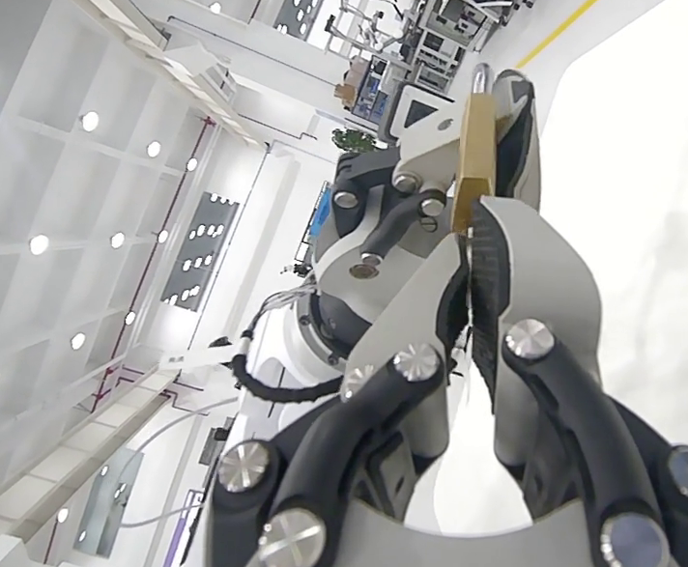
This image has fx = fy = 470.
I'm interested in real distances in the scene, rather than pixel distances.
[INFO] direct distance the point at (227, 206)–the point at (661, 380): 640 cm
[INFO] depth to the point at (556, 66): 253 cm
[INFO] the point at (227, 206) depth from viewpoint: 635 cm
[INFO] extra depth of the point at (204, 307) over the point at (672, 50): 617 cm
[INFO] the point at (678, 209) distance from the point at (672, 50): 16 cm
